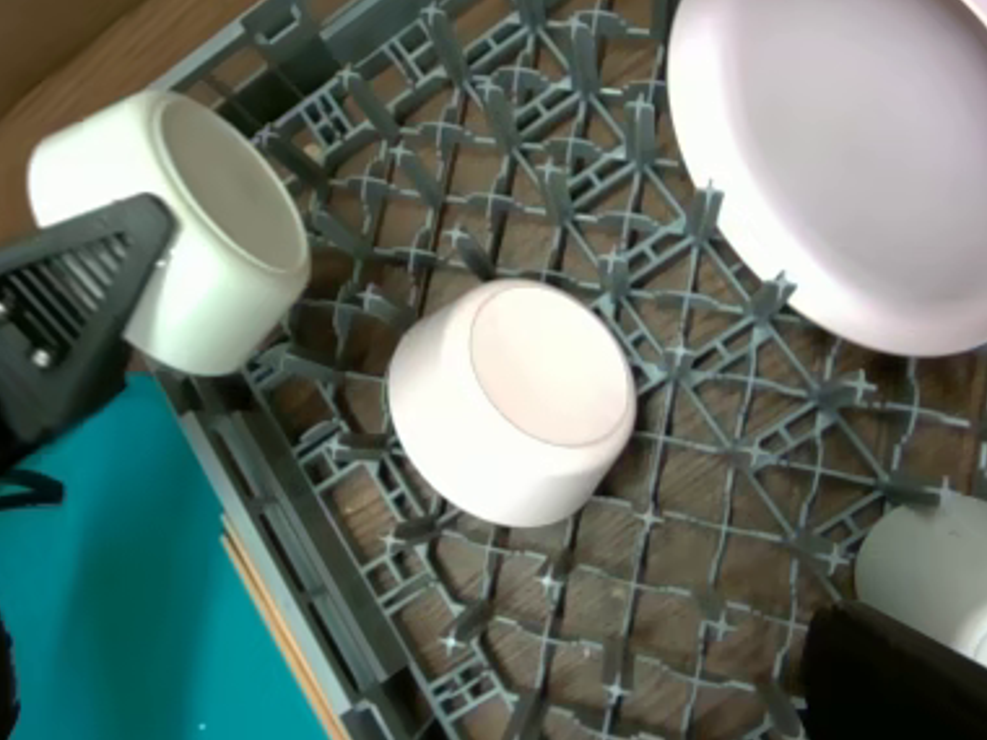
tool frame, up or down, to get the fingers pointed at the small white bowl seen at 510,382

You'd move down.

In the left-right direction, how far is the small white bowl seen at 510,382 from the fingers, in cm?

Should be 4.3 cm right.

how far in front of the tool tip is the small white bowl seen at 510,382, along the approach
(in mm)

255 mm more.

